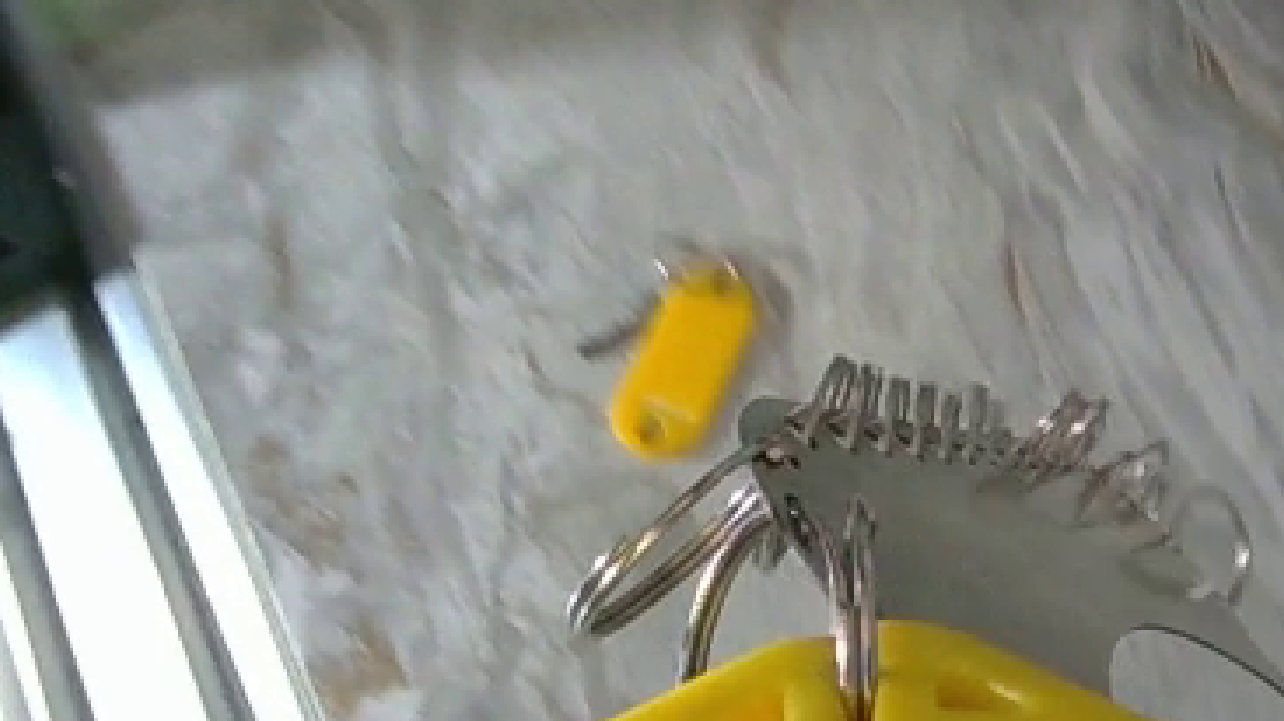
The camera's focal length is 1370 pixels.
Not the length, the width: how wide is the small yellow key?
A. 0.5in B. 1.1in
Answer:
B. 1.1in
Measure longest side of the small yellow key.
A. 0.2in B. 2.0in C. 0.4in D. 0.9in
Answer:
B. 2.0in
